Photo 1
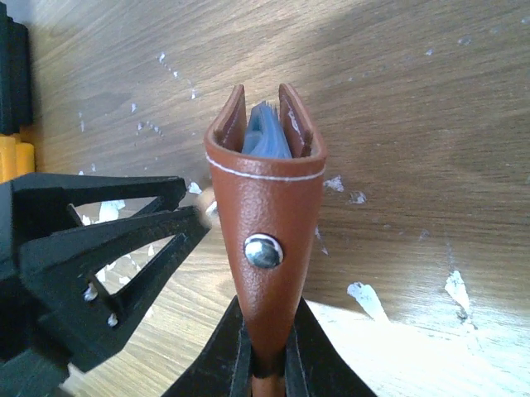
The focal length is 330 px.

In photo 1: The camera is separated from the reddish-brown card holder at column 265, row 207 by 0.049 metres.
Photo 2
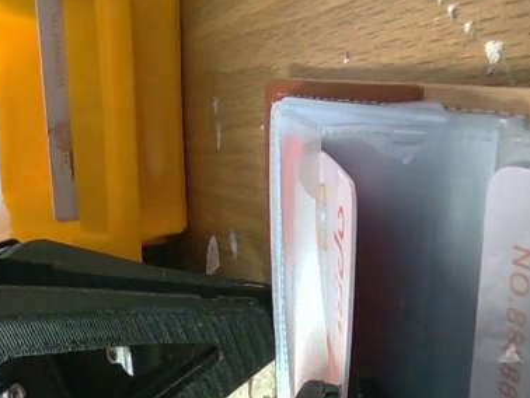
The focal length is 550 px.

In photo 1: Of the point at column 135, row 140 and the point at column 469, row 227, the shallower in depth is the point at column 469, row 227.
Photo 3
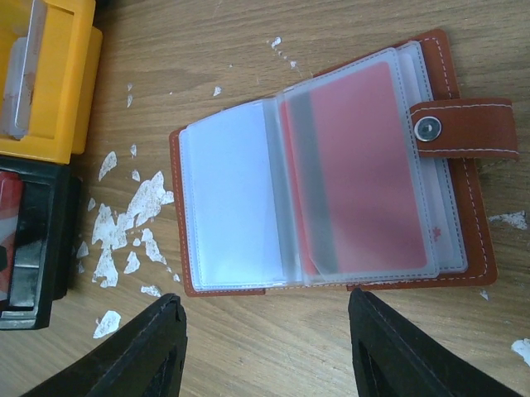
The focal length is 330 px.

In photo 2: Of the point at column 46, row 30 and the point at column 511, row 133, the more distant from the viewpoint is the point at column 46, row 30.
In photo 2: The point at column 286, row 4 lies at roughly 0.137 metres from the camera.
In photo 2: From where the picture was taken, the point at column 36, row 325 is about 0.130 metres away.
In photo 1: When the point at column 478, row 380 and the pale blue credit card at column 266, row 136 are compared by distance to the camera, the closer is the pale blue credit card at column 266, row 136.
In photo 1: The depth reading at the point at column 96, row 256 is 0.127 metres.
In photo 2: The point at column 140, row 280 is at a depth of 0.151 metres.
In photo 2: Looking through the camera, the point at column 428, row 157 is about 0.084 metres away.
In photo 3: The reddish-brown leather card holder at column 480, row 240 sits 0.120 metres from the camera.
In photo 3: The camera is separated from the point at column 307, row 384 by 0.156 metres.
